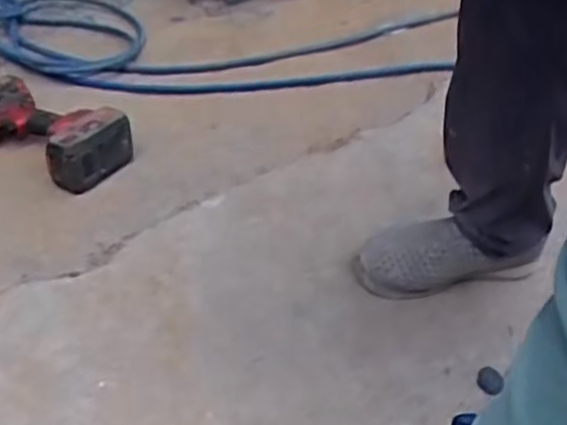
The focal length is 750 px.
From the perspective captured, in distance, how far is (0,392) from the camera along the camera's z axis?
739 millimetres

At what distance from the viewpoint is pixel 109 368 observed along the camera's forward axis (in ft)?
2.58

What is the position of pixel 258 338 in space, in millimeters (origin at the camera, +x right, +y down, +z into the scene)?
(-28, 142, 843)

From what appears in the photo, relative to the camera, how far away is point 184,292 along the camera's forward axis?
2.866ft

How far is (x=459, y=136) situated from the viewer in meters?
0.81

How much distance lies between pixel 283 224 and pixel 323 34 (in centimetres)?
50.8

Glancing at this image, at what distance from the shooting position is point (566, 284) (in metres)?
0.26

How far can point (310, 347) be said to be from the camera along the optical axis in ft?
2.79

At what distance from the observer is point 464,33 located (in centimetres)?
71.2

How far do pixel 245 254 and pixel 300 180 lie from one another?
0.564 feet

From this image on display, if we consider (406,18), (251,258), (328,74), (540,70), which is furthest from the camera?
(406,18)

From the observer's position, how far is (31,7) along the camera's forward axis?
1.41 m

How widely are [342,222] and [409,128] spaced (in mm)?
237

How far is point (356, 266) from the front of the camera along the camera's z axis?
903 millimetres

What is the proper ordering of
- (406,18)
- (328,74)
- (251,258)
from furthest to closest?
(406,18) → (328,74) → (251,258)

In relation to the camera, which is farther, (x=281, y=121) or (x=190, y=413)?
(x=281, y=121)

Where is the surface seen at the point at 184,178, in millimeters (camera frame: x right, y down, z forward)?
(-140, -48, 1055)

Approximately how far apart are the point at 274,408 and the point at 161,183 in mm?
383

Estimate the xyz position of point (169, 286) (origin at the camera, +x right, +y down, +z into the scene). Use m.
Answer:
(-0.134, 0.087, 0.877)

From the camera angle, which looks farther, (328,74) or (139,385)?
(328,74)

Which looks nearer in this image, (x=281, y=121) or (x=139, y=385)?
(x=139, y=385)

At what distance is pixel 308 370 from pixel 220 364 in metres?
0.10

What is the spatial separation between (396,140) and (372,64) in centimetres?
22.3
